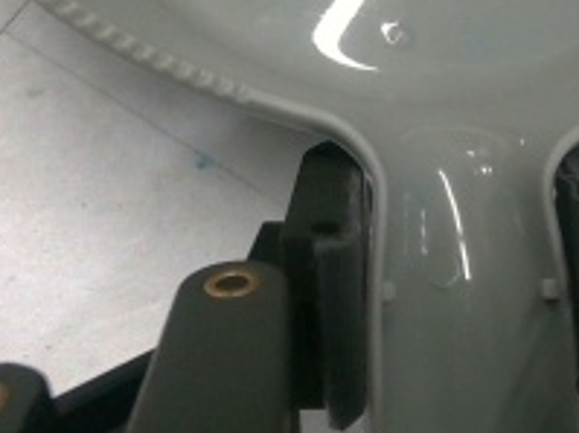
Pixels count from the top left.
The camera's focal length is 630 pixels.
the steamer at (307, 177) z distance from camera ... Not found
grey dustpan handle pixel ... (475, 382)
